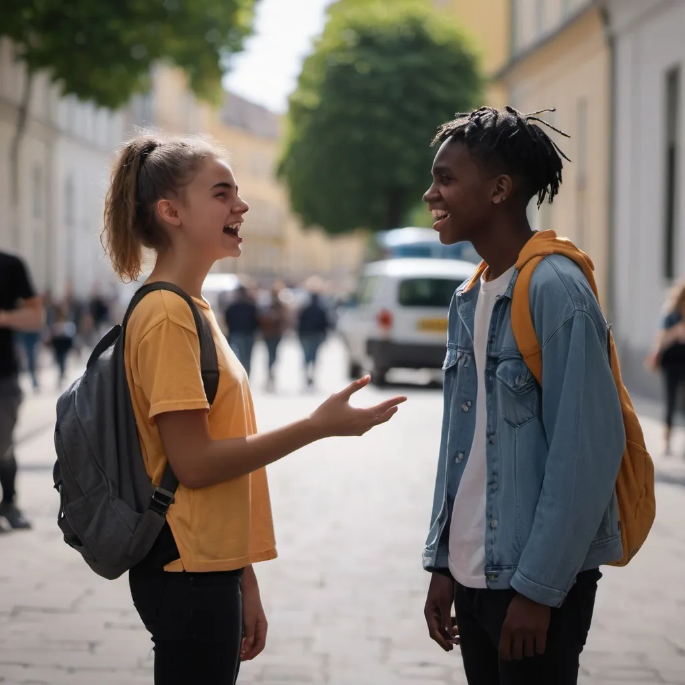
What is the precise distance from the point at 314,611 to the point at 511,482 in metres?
3.39

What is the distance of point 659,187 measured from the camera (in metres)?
18.5

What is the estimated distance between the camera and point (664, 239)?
720 inches

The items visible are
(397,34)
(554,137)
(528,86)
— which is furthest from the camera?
(397,34)

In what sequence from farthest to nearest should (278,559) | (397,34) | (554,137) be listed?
(397,34) > (554,137) > (278,559)

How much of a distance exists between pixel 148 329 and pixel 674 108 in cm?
1693

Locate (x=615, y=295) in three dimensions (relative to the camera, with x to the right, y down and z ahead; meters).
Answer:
(4.51, -0.78, 20.59)

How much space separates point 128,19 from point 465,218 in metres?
20.2

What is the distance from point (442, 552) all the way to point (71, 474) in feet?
2.65

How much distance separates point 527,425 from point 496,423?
0.08 metres

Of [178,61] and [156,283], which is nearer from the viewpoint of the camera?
[156,283]

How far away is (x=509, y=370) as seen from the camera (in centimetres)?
246

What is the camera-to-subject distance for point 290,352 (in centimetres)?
3703

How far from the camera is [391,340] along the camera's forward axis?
18922 millimetres

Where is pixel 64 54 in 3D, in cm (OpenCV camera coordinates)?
(-482, -500, 2166)

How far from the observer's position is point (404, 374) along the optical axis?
75.5ft

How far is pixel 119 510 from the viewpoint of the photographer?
94.8 inches

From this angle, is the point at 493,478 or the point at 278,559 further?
the point at 278,559

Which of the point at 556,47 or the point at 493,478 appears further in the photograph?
the point at 556,47

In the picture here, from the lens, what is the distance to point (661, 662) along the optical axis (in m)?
4.88

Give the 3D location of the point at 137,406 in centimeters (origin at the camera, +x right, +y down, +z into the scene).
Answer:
(-40, 13, 246)

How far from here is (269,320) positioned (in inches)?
819

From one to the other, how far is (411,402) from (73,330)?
5695 millimetres
